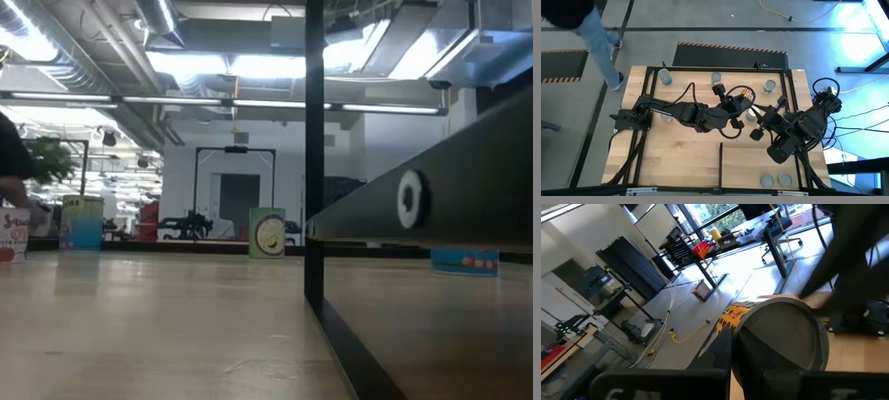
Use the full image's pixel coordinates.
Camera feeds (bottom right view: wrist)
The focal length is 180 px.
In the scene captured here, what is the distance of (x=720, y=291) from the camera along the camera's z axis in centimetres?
313.6

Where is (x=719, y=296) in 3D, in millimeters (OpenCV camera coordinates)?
(54, -126, 3007)

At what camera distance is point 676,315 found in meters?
3.37

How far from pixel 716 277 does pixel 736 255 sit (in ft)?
2.71

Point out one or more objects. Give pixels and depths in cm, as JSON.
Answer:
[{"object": "orange-labelled can", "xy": [779, 337], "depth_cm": 12.9}]

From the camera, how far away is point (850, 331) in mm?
484

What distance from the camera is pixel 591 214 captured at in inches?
150.13

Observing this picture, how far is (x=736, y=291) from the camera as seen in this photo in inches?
110.33

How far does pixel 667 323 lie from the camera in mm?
3290

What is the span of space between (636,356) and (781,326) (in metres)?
3.27

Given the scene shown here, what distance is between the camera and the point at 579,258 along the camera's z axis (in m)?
3.90

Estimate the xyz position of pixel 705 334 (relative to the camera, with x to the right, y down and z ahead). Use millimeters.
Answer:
(-150, 418, 2399)

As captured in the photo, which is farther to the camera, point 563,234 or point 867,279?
point 563,234

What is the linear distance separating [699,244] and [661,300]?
8.410ft

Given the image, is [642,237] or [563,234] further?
[642,237]

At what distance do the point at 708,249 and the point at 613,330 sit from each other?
2591mm

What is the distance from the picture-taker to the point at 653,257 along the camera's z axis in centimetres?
454.9

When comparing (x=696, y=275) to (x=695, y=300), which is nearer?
(x=695, y=300)
